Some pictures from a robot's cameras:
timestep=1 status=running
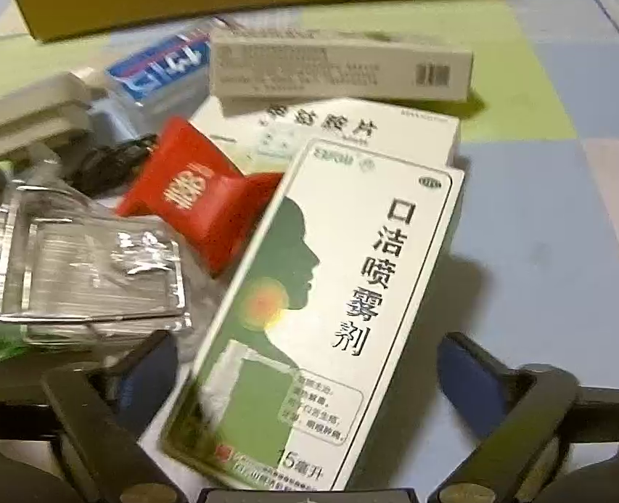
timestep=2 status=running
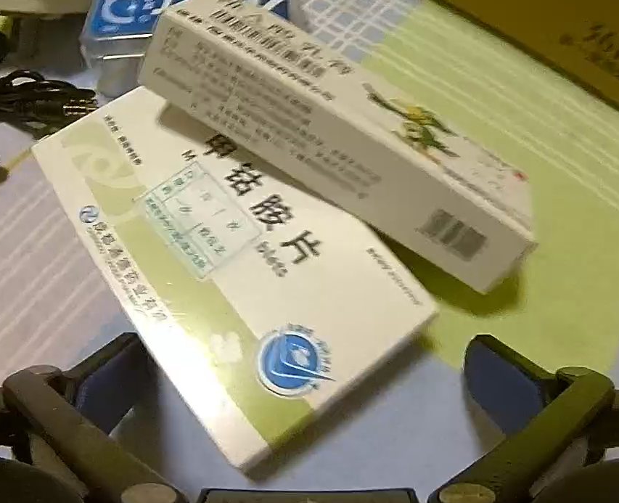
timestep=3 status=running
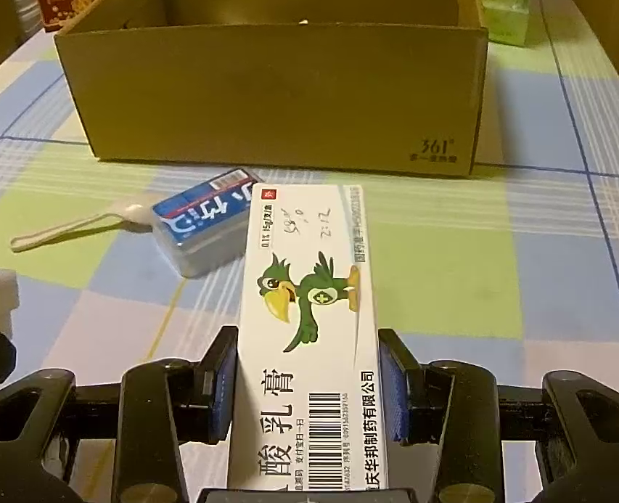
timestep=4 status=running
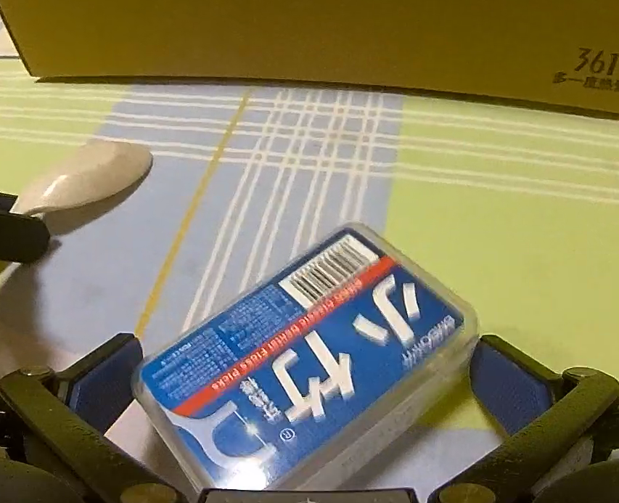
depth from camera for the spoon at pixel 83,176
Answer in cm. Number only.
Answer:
20.4
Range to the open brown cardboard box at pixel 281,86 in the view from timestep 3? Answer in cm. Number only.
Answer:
37.8
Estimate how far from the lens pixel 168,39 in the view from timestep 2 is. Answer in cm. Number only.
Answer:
14.1
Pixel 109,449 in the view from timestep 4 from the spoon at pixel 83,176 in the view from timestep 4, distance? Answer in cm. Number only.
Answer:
15.9
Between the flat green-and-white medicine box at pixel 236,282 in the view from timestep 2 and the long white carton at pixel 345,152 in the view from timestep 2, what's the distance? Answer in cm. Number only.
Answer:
4.6
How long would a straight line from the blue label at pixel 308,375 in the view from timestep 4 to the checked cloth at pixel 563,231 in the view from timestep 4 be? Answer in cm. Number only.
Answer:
12.7
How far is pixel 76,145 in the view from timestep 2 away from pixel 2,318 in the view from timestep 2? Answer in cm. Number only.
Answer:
6.3
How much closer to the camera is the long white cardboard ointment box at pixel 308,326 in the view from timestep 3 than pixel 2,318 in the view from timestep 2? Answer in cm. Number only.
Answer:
2.6
